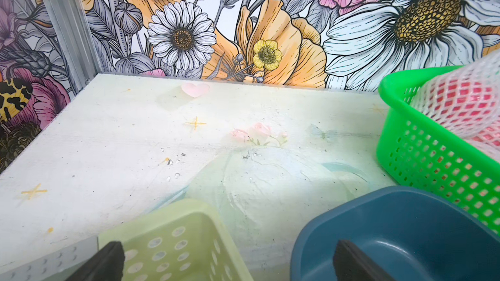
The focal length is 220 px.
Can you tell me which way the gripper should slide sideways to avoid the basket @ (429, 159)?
Left.
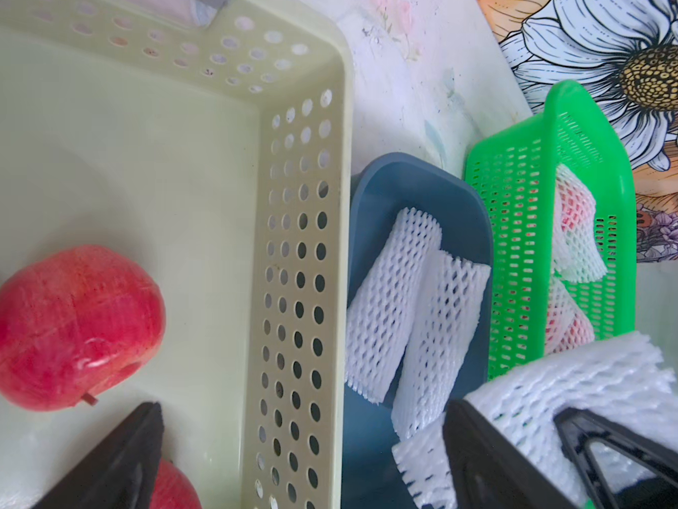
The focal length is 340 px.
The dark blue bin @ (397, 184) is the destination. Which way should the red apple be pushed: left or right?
Right.
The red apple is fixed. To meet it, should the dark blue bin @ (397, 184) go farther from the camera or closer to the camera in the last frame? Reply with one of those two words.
Closer.
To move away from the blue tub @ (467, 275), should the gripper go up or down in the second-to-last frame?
Up.
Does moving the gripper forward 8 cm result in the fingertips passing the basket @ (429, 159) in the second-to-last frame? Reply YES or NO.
NO.
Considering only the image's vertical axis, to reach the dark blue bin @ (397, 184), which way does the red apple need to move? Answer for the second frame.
Up.
